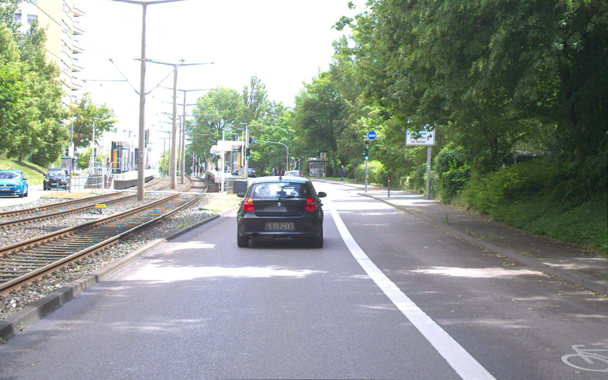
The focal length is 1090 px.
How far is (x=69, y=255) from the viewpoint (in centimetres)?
2016

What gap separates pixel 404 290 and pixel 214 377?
6426mm

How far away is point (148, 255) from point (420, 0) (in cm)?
667

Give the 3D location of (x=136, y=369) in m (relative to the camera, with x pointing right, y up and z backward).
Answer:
(-1.28, -1.41, -8.39)

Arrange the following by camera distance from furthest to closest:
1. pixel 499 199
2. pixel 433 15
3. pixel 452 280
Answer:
pixel 499 199
pixel 433 15
pixel 452 280

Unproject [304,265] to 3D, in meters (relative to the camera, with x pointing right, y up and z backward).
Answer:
(0.05, -1.28, -17.62)

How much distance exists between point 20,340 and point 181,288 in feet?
14.6

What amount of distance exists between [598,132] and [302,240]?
8305 mm

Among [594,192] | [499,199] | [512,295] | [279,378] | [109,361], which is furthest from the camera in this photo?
[499,199]

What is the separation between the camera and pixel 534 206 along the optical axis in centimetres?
2840

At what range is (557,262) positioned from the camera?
1707 cm

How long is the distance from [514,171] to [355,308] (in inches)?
848

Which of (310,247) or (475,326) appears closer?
(475,326)

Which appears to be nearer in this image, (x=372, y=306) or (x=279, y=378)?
(x=279, y=378)

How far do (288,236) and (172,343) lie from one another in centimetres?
1078

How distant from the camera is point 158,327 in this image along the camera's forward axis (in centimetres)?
1062

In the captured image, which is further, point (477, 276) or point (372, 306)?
point (477, 276)

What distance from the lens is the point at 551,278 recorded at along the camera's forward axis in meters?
16.0

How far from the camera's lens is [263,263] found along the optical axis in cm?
1790

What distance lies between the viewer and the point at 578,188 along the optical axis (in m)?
27.7

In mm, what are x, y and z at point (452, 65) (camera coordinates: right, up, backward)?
(2900, 2310, -20929)

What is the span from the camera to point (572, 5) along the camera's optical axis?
56.7ft

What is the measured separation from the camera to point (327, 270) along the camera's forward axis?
16774 mm
